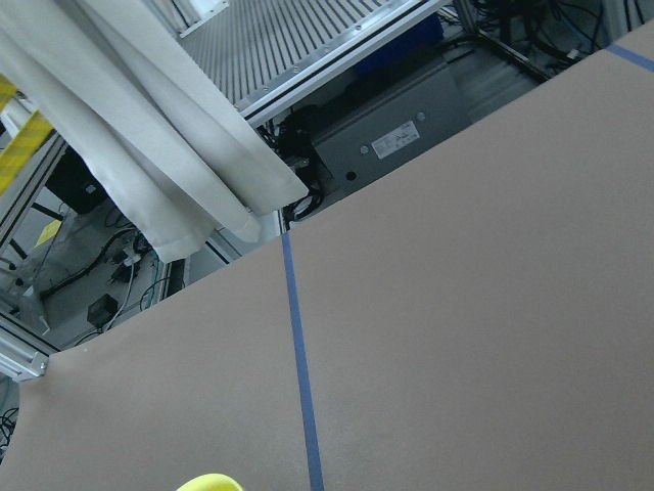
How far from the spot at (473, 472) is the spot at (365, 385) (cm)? 10.4
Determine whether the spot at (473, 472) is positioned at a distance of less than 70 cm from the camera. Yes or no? Yes
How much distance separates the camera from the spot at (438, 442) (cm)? 31.1
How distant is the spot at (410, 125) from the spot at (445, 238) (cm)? 104.7
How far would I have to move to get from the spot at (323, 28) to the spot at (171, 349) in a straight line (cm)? 85.8
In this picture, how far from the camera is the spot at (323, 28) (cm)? 109.6
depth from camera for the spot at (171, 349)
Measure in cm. 52.5
